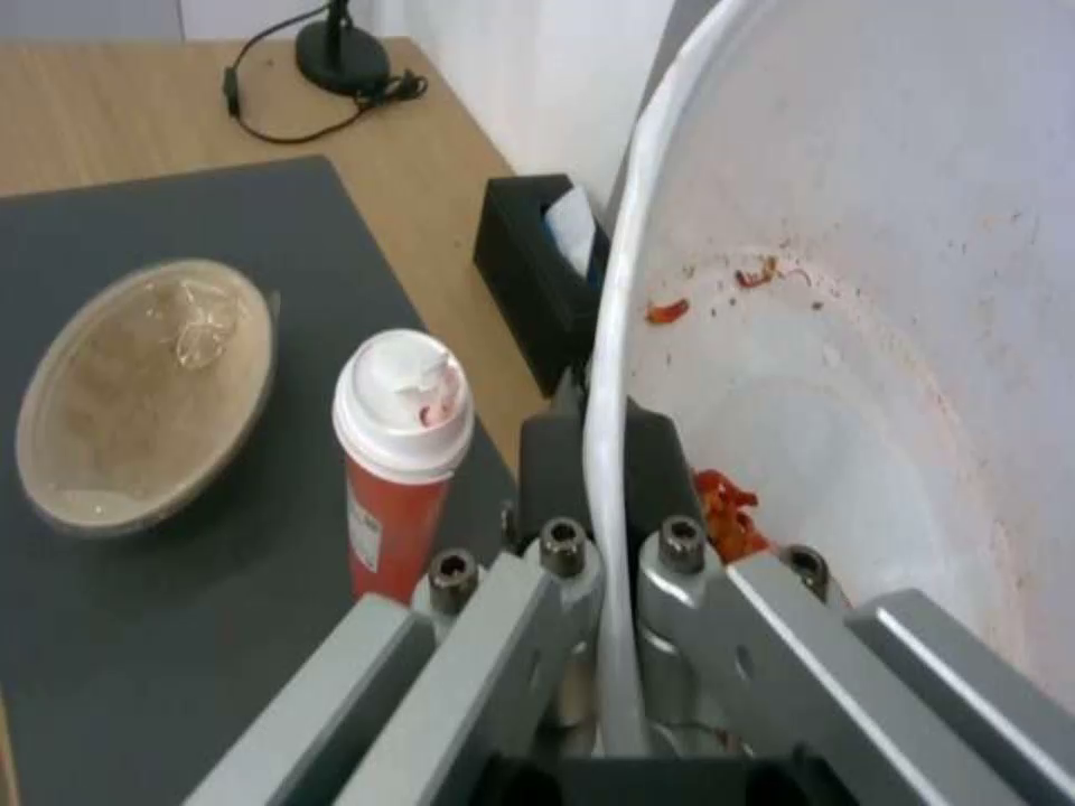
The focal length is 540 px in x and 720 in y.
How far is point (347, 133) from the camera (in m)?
0.797
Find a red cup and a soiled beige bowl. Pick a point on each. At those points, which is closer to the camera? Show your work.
Red cup: at (401, 406), depth ~ 33.0 cm
Soiled beige bowl: at (147, 390), depth ~ 46.5 cm
Depths: 33.0 < 46.5
Closer: red cup
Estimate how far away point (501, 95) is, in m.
0.877
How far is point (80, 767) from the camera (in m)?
0.351
